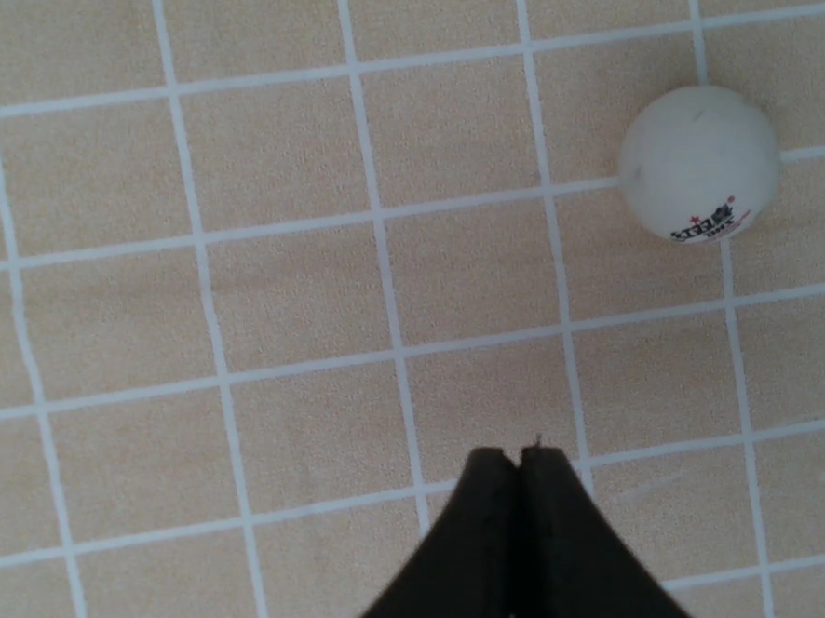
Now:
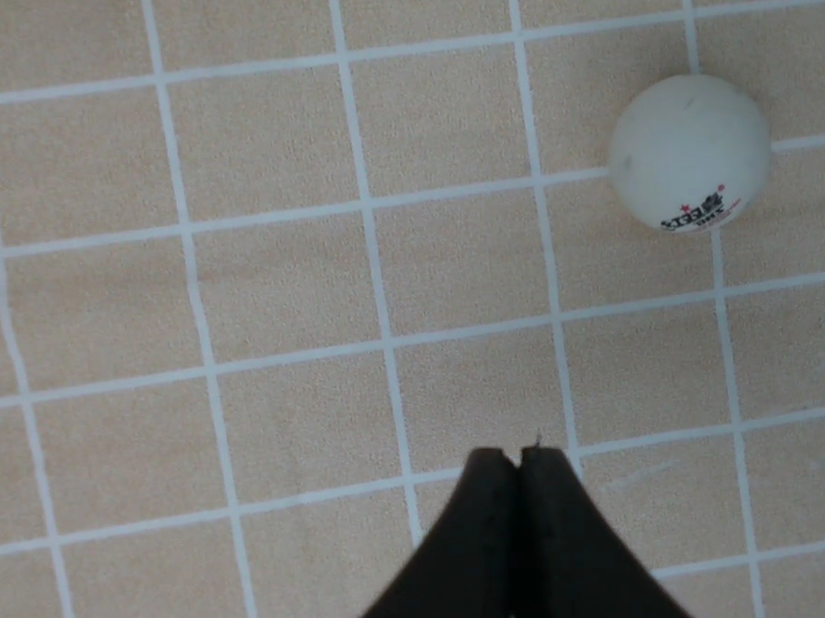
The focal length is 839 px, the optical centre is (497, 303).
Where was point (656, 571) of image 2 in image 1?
[667, 583]
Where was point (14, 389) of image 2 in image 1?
[29, 399]
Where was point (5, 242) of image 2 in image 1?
[20, 252]
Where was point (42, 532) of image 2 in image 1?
[57, 541]
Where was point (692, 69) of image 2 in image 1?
[700, 79]
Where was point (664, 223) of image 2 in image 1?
[674, 234]
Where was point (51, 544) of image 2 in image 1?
[66, 553]
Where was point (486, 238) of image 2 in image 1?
[496, 248]
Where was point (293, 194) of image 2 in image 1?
[305, 204]
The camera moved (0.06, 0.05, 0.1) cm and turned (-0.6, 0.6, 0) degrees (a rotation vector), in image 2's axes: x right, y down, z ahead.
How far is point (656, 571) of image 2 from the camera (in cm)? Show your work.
Match in image 1: (667, 583)
Lens distortion: small
Corrected for the turn = (667, 583) rotated by (0.6, -0.6, 0) degrees = (657, 573)
Disparity in y = 573 - 571 = 2 px, too small to triangulate
Depth ≈ 24.5 cm
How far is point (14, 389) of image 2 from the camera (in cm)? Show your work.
Match in image 1: (29, 399)
Lens distortion: small
Corrected for the turn = (29, 399) rotated by (0.6, -0.6, 0) degrees = (18, 391)
Disparity in x = 18 - 14 = 4 px, too small to triangulate
Depth ≈ 22.1 cm
